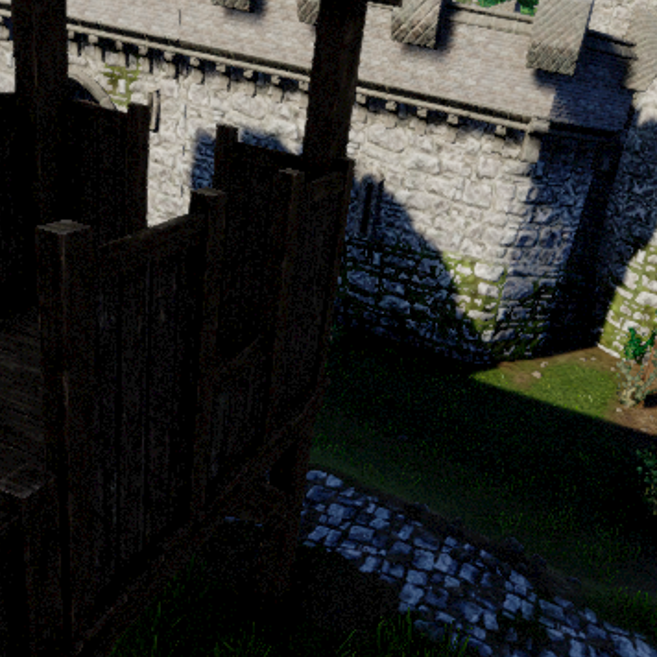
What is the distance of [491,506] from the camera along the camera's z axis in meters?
12.7

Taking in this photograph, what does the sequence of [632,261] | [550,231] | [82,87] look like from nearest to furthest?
[550,231] < [632,261] < [82,87]

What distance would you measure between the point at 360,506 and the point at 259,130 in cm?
1484

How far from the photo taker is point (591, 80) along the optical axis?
1578cm

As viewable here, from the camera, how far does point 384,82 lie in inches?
686

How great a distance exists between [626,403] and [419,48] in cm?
1303

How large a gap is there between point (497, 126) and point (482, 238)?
3.58 m

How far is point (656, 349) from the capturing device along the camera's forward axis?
17.5m

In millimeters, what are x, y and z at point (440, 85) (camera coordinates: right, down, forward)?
(3375, -7250, 16778)

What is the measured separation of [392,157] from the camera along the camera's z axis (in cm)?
1869

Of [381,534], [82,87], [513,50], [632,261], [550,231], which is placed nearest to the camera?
[381,534]

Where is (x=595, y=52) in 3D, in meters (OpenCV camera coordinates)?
(7.65, -7.92, 15.39)

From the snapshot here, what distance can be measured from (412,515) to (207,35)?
16.8m

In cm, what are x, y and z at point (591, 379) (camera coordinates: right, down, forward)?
(949, 180, 2009)

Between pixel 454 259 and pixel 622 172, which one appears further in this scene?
pixel 622 172

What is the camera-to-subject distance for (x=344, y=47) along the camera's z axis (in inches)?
171

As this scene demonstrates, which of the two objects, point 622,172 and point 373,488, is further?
point 622,172

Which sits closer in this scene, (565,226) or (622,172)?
(565,226)

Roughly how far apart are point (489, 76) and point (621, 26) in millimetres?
8996

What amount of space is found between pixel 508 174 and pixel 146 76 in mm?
13118

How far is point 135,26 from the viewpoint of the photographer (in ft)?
66.6

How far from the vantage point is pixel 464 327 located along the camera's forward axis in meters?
19.8

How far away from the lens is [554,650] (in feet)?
23.3
